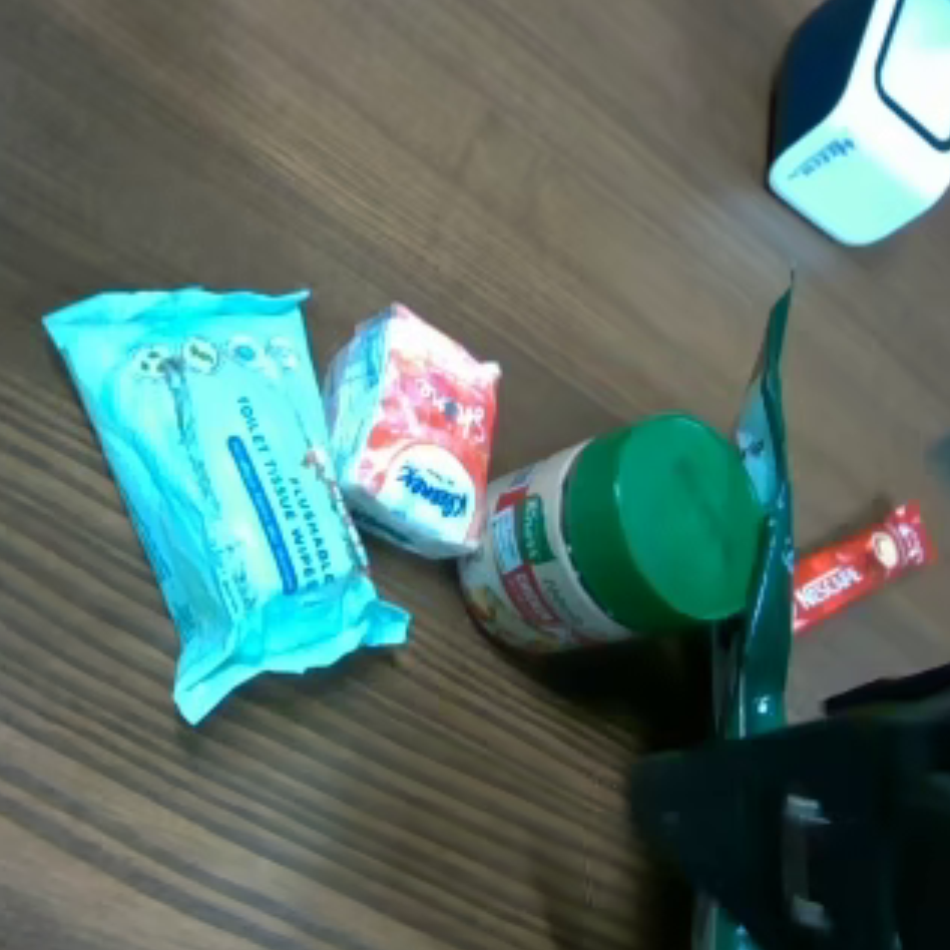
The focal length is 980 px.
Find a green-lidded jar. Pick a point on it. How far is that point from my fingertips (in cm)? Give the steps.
Where the fingertips would meet: at (383, 835), depth: about 9.5 cm
Green-lidded jar: at (614, 557), depth: about 28.6 cm
Forward = object depth - fingertip depth = 28.6 - 9.5 = 19.1 cm
Right of the fingertips: about 6.6 cm
Down from the fingertips: about -1.4 cm
Distance = sqrt(forward^2 + right^2 + down^2) = sqrt(19.1^2 + 6.6^2 + (-1.4)^2) = 20.3 cm
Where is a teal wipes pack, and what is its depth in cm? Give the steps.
Pixel: (187, 362)
Edges: (169, 293), (299, 671)
Apparent size = sqrt((299 - 169)^2 + (671 - 293)^2) = 400 px
Real size: about 11.9 cm
Distance = focal length * real size / apparent size = 980 * 11.9 / 400 = 29.2 cm
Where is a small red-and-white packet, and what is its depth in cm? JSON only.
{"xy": [843, 572], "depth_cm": 45.4}
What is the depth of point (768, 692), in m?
0.320
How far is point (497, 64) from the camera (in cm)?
43.5
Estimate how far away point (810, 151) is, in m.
0.499
